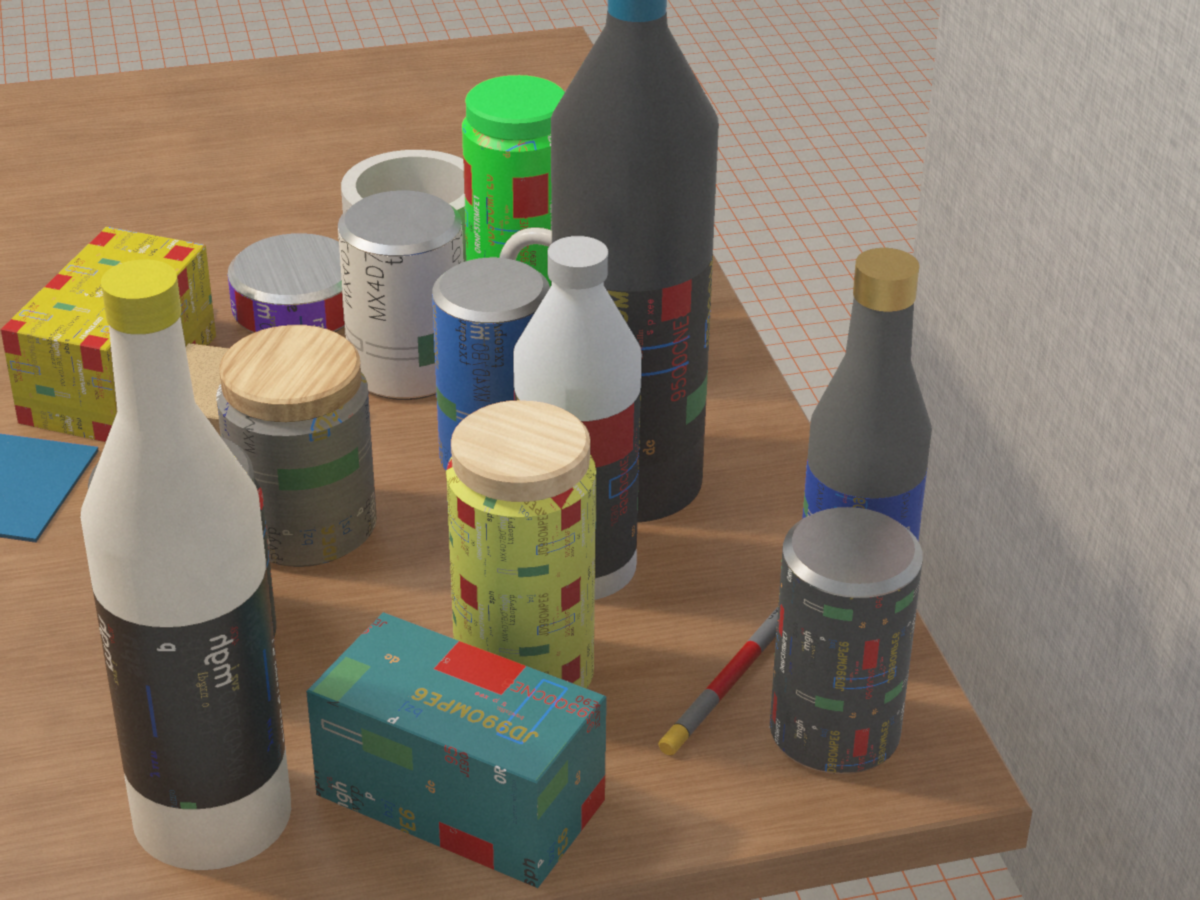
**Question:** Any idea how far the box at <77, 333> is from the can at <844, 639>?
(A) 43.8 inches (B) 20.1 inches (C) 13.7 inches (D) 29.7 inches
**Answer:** (B) 20.1 inches

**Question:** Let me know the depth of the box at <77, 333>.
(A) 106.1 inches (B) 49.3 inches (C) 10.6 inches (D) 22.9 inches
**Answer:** (B) 49.3 inches

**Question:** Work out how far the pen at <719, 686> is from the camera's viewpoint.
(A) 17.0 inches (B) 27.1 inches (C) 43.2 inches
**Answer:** (C) 43.2 inches

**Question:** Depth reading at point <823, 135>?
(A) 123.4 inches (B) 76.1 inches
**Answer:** (A) 123.4 inches

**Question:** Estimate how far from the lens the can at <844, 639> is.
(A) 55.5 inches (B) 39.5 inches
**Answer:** (B) 39.5 inches

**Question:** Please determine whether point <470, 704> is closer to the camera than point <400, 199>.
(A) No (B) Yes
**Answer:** (B) Yes

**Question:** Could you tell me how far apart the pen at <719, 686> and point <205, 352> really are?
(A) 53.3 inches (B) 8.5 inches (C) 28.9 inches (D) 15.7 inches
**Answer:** (D) 15.7 inches

